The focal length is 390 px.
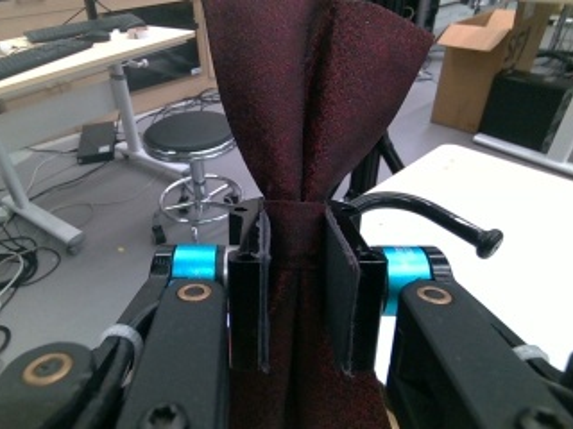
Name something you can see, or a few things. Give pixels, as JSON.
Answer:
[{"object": "dark red tie", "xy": [323, 88]}]

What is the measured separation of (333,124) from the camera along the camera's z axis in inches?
3.53

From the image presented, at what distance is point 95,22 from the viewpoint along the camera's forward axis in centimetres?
149.1

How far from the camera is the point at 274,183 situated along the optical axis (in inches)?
3.58

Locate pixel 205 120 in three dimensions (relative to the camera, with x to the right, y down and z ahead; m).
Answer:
(-0.275, -0.316, 1.288)

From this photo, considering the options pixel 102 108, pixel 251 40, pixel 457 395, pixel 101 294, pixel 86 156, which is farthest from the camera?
pixel 86 156

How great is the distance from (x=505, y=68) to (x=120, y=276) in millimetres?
2006

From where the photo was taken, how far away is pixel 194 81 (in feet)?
8.723

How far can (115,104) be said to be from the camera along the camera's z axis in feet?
5.642

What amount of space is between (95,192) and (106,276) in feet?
1.919

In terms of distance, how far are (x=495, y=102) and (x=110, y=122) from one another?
2.074 m

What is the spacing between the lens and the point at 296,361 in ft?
0.298

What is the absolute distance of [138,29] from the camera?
138.2cm

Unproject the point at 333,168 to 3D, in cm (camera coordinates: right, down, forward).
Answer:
(1.1, -1.1, 9.3)

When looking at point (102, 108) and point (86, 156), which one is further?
point (86, 156)

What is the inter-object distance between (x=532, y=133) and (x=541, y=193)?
5.354ft

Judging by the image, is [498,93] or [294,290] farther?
[498,93]

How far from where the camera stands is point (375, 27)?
8.7cm
